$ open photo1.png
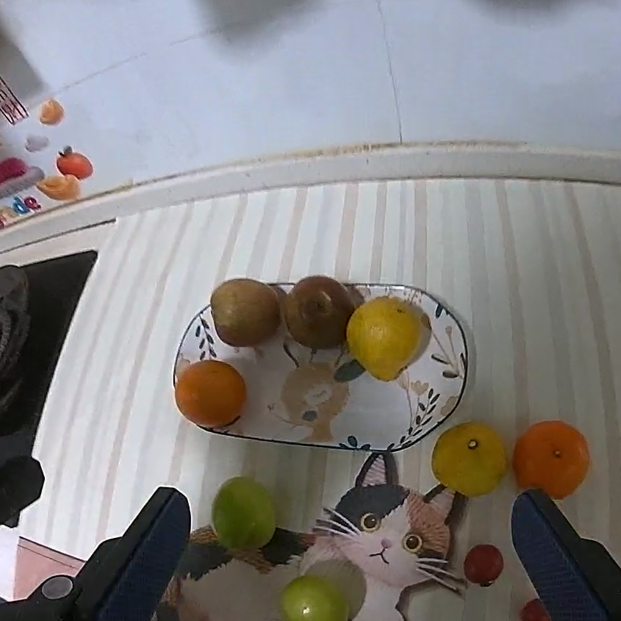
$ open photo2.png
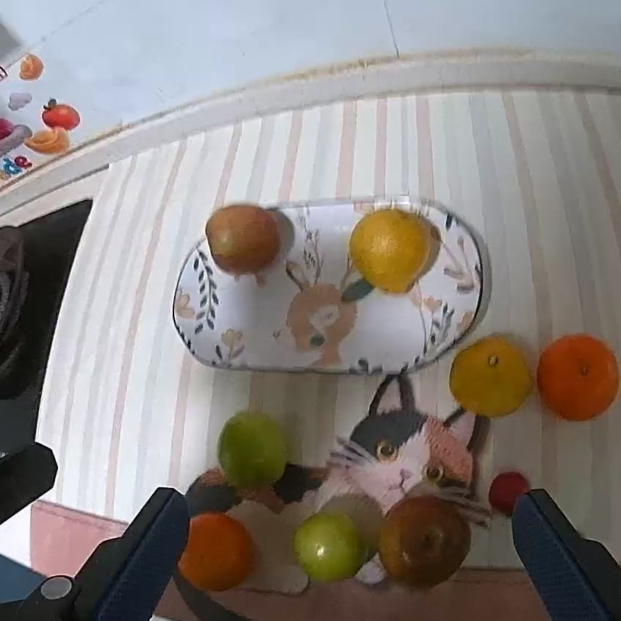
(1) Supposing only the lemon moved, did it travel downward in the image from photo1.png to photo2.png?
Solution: no
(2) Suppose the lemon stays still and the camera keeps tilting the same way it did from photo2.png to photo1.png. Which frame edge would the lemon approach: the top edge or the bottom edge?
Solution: the bottom edge
